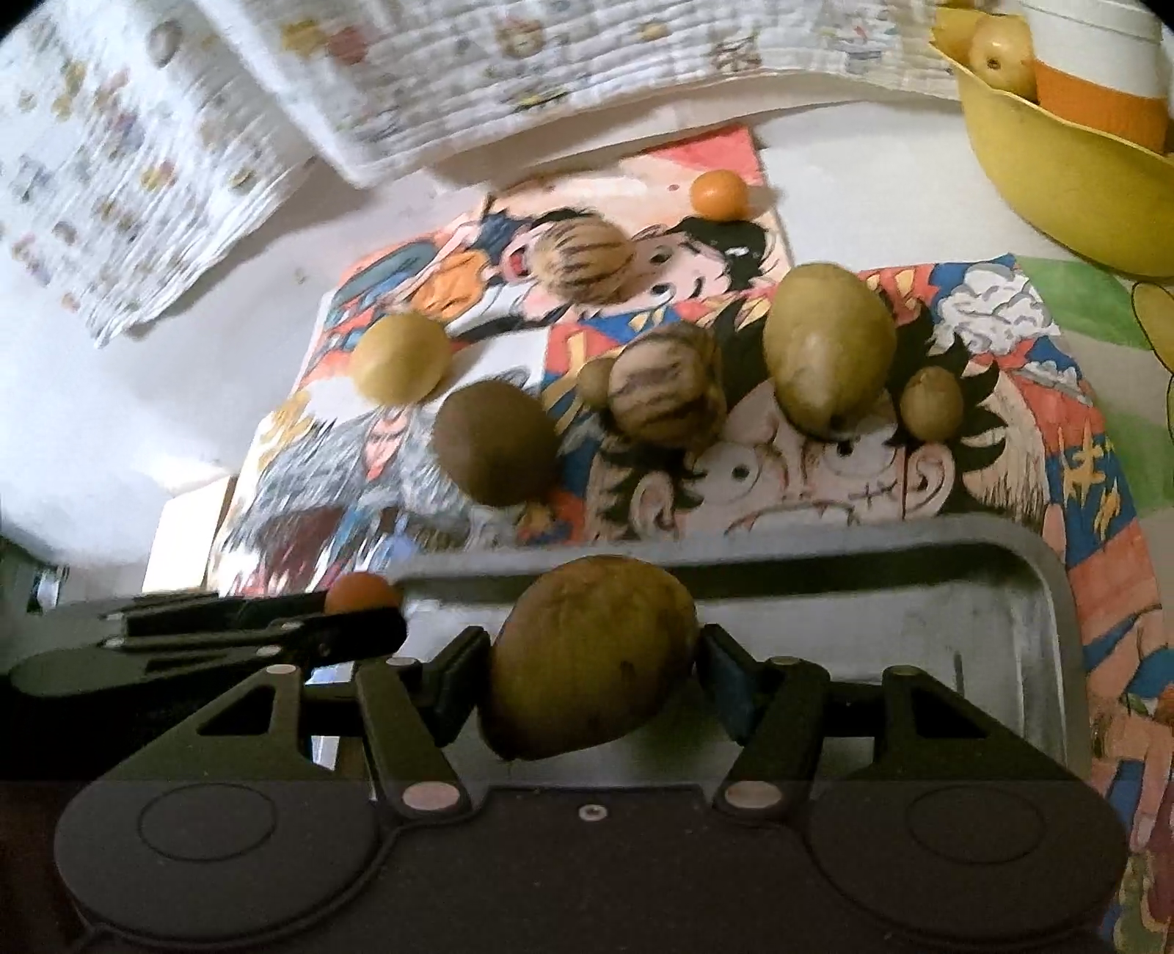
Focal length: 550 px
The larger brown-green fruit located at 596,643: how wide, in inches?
2.0 in
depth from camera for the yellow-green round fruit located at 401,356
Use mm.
285 mm
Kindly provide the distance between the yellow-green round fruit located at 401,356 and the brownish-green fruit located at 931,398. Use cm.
26.0 cm
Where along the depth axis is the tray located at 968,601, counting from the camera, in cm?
15.9 cm
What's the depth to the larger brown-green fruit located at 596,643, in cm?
11.5 cm
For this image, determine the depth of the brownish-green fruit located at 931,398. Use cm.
17.5 cm
